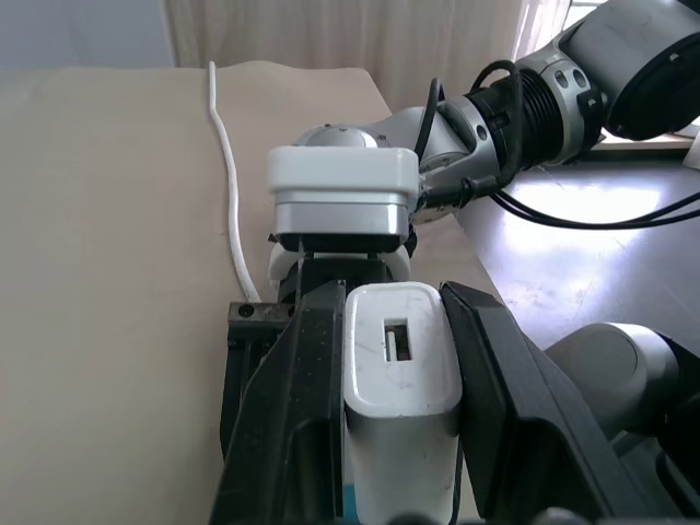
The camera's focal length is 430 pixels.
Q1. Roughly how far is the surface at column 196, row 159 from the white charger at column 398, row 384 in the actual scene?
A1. 0.355 m

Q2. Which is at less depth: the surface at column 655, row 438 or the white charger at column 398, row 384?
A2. the white charger at column 398, row 384

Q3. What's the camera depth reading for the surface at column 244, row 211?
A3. 0.321 m

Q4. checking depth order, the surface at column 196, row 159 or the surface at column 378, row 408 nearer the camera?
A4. the surface at column 378, row 408

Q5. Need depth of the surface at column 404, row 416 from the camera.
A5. 0.072 m

